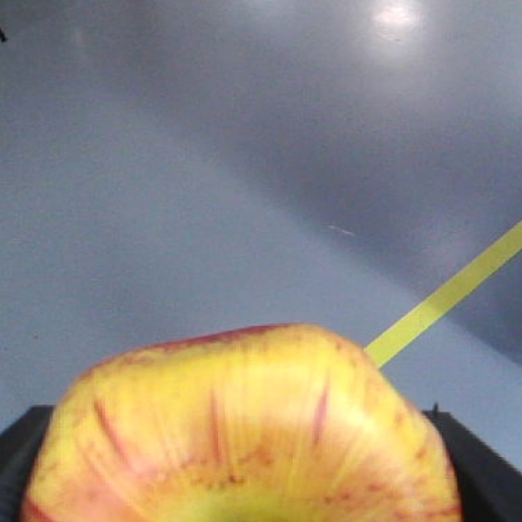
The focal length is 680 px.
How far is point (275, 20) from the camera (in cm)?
243.7
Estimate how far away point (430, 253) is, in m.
1.57
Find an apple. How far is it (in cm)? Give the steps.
Pixel: (236, 485)
Opposite edges: (29, 482), (455, 482)
Apparent size = 455 - 29 = 426 px
True size ≈ 5.7 cm
Depth = focal length * true size / apparent size = 680 * 5.7 / 426 = 9.1 cm
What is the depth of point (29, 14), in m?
2.63
